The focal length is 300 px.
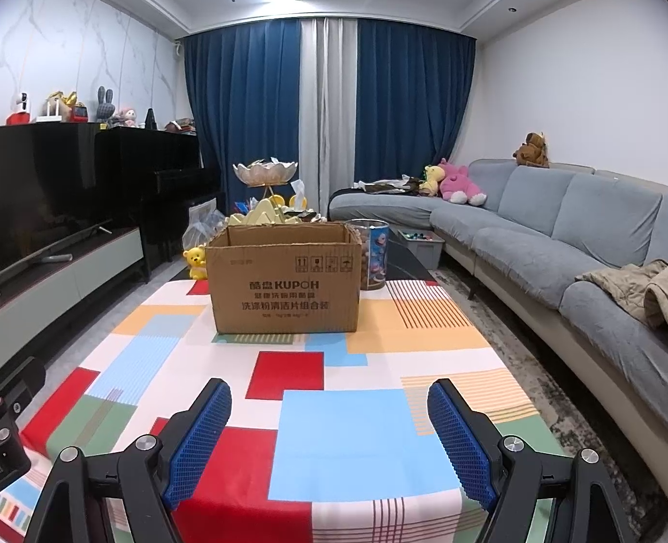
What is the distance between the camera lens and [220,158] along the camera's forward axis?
106.45 inches

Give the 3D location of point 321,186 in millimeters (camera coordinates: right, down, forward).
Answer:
(-118, -829, 2847)

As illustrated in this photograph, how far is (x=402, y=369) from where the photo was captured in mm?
392

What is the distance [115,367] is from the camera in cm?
35.6

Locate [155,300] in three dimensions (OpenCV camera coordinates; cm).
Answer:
(-40.3, 5.8, 58.9)

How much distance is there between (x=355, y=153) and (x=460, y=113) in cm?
124.0

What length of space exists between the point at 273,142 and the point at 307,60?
932mm

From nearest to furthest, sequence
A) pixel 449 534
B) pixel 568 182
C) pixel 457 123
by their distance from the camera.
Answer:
1. pixel 449 534
2. pixel 568 182
3. pixel 457 123

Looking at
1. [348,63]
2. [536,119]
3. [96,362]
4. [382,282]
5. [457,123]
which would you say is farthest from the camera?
[457,123]

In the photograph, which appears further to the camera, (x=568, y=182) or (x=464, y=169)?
(x=464, y=169)

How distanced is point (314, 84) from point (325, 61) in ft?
0.958

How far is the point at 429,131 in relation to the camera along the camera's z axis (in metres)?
2.723

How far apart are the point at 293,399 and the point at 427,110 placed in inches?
122.12

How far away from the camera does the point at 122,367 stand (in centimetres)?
35.9

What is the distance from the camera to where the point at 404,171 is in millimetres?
2873

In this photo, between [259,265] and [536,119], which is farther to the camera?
[536,119]

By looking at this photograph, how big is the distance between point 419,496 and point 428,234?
80.40 inches

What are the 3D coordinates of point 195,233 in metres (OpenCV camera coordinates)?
(-0.374, -0.109, 0.747)

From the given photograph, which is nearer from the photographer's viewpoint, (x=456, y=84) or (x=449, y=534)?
(x=449, y=534)

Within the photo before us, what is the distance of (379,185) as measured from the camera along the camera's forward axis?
2.356 meters

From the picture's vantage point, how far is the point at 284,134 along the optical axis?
2.669 m

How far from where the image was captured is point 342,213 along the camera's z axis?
2202mm

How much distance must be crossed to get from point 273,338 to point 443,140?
3003 mm
